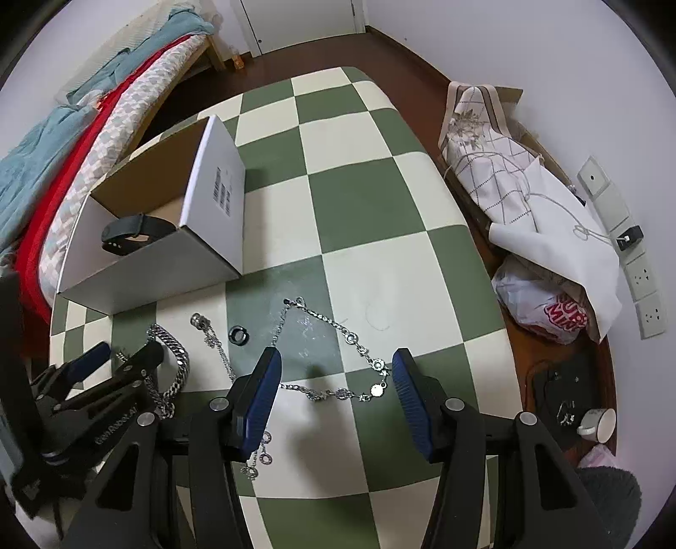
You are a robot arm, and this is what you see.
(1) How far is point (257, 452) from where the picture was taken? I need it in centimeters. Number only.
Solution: 14
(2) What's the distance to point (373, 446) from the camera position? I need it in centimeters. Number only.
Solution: 13
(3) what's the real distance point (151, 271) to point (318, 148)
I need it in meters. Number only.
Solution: 0.18
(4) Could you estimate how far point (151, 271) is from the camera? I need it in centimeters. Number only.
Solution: 14
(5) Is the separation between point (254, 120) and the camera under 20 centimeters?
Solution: No
